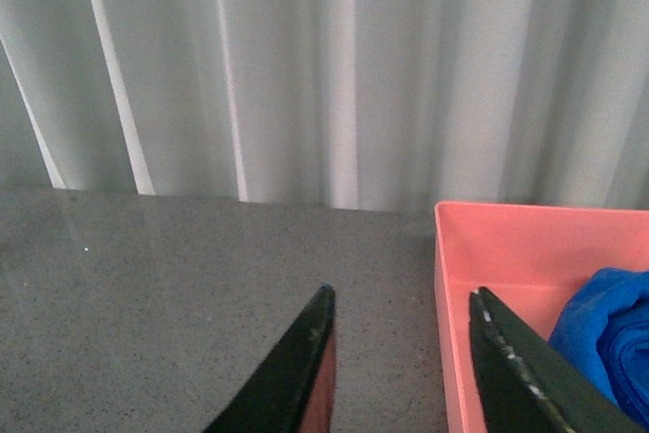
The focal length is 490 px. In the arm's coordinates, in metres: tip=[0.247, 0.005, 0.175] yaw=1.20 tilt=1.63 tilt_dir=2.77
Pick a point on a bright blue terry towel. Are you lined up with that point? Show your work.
Bright blue terry towel: pixel (638, 345)
Going straight down, the gripper lands: below the picture
Gap right in the picture ≈ 0.210 m
Gap up in the picture ≈ 0.197 m
Picture right, in the arm's axes = (cos(yaw), sin(yaw)) = (cos(1.20), sin(1.20)) = (0.362, 0.932)
Picture up, in the arm's axes = (-sin(yaw), cos(yaw)) = (-0.932, 0.362)
Move = gap right · picture right + gap up · picture up = 0.210 · (0.362, 0.932) + 0.197 · (-0.932, 0.362) = (-0.108, 0.267) m
Target = tip + move = (0.247, 0.005) + (-0.108, 0.267) = (0.139, 0.272) m
Distance to move = √((-0.108)² + 0.267²) = 0.288 m
Lined up (within 0.02 m)? 0.288 ≥ 0.02, so no
